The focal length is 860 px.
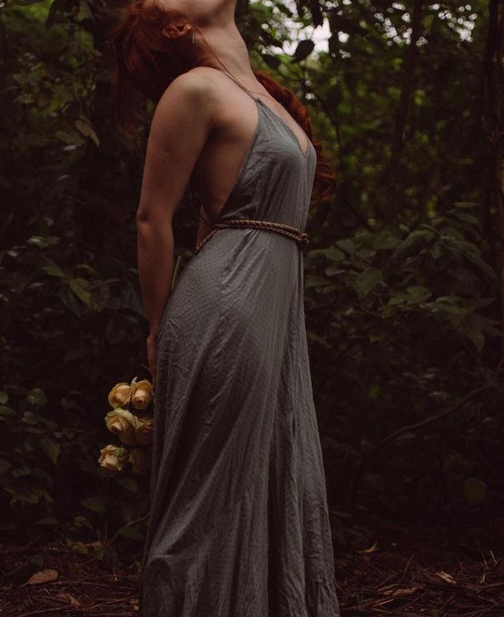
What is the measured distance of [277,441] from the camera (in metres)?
2.20

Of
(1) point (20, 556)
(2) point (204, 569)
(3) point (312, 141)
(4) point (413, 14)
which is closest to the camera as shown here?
(2) point (204, 569)

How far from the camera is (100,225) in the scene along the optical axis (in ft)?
14.2

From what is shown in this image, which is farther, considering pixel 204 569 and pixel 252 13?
pixel 252 13

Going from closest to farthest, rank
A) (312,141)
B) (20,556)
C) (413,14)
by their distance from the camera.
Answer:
(312,141) < (20,556) < (413,14)

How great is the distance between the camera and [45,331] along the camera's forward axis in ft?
13.9

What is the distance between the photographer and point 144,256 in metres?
2.15

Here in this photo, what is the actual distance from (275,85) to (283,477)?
1107mm

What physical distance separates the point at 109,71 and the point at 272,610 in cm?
278

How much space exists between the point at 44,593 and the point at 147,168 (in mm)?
2016

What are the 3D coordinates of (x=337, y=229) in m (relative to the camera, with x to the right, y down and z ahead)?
(0.49, -0.45, 4.93)

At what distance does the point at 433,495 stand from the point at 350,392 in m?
0.69

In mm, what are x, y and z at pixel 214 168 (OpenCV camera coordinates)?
(-94, -347, 2143)

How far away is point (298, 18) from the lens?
4.49m

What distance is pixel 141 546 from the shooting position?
151 inches

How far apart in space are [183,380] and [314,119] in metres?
4.47

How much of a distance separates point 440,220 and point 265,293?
168 cm

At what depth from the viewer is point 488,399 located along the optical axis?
4.57 m

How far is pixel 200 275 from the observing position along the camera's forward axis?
2.11 m

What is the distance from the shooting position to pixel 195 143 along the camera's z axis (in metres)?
2.07

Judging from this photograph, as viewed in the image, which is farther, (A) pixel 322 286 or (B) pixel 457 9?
(B) pixel 457 9

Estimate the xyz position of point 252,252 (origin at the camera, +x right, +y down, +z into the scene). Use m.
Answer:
(0.00, -0.14, 2.13)

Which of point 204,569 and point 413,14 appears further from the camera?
point 413,14
